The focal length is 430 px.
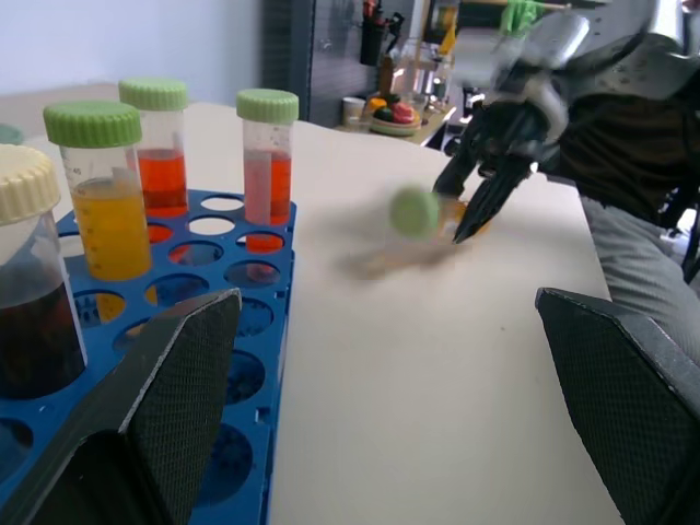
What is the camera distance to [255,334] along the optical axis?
189mm

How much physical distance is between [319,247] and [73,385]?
0.217 metres

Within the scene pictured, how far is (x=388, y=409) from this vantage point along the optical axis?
0.212m

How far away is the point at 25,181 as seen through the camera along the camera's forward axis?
0.111 metres

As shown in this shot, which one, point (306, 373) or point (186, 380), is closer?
point (186, 380)

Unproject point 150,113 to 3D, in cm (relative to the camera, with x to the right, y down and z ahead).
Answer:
(-10.7, -8.1, 23.0)

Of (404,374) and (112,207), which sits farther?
(404,374)

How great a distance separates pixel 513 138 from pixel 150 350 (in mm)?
312

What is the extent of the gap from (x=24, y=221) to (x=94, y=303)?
3.53 inches

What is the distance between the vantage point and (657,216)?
1.038 m

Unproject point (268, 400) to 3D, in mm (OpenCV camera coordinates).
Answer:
(-29, 48, 152)

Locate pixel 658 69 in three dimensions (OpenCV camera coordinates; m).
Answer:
(0.231, -0.147, 0.322)

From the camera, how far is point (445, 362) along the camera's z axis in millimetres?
247

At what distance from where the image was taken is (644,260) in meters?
0.912

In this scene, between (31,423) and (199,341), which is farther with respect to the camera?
(31,423)

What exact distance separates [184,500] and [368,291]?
0.236 metres

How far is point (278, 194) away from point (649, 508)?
0.758ft

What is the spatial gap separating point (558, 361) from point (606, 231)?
3.358 ft

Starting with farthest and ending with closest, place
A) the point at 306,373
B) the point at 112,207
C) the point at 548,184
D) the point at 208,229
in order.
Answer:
the point at 548,184 → the point at 208,229 → the point at 306,373 → the point at 112,207

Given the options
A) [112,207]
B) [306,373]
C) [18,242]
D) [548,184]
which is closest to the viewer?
[18,242]

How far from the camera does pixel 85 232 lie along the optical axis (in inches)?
7.44

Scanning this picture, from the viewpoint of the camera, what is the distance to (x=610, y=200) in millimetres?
1078

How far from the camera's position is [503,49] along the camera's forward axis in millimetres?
309
